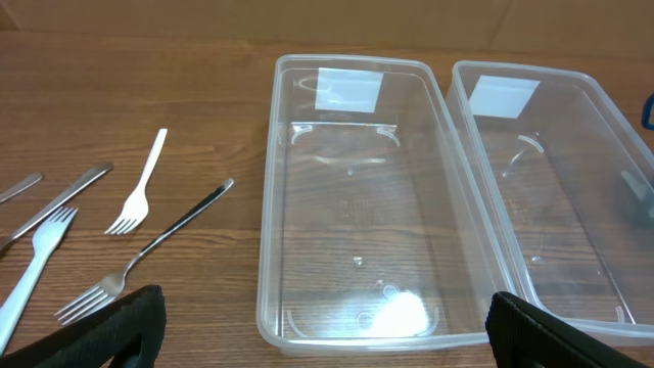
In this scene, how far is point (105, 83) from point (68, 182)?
0.596 feet

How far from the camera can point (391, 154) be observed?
44.0 cm

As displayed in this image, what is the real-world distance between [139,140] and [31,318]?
218 millimetres

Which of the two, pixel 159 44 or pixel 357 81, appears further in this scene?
pixel 159 44

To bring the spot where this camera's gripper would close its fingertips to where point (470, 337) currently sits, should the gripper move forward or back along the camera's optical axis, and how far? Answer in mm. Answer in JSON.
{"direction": "forward", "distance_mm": 121}

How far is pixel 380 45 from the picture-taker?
1.959 ft

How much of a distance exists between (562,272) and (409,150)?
0.22m

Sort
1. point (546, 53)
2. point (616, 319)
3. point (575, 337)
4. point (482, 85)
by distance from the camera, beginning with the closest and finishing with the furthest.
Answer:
point (575, 337)
point (616, 319)
point (482, 85)
point (546, 53)

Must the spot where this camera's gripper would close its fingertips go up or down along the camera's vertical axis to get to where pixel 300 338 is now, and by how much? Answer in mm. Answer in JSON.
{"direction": "down", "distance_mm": 103}

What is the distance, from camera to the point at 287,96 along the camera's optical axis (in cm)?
40.7

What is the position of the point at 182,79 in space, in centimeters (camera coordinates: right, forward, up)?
(-21.9, 49.8, 15.9)

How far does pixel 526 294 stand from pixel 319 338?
17.0 centimetres

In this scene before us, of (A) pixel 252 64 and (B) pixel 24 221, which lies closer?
(B) pixel 24 221

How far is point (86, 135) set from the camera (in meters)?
0.42

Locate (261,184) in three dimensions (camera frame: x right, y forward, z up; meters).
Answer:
(-0.079, 0.393, 0.000)

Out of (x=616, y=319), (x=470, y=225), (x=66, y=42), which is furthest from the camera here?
(x=66, y=42)

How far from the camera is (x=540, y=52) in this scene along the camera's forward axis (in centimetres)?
62.8

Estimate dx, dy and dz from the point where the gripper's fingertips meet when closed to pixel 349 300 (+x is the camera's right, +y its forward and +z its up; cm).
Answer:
(2.2, 22.5, -7.8)

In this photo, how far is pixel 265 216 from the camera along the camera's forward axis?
25.4cm

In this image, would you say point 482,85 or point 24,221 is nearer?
point 24,221

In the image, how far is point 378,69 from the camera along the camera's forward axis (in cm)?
40.1

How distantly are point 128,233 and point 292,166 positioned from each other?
0.633ft

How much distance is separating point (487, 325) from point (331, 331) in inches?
9.06

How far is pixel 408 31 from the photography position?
22.84 inches

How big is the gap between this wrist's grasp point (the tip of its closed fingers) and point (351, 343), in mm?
134

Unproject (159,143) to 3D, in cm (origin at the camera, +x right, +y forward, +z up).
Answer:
(-21.2, 41.7, 5.2)

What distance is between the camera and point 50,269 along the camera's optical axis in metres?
0.31
